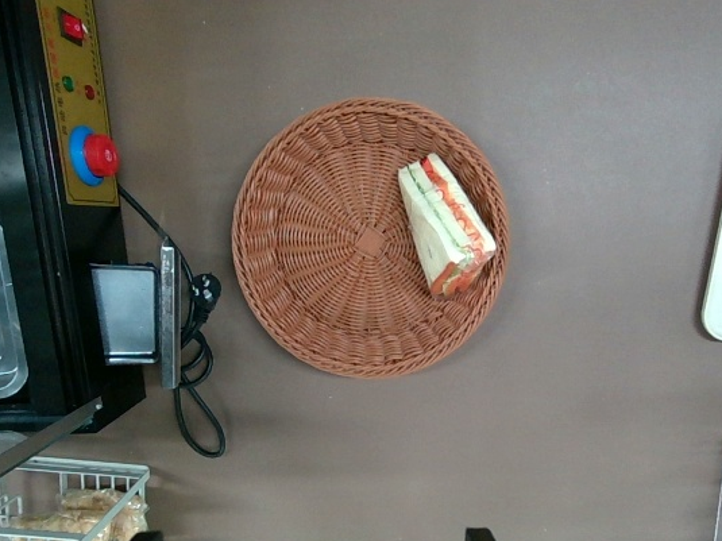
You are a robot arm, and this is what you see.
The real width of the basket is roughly 291mm.
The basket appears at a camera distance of 590mm.
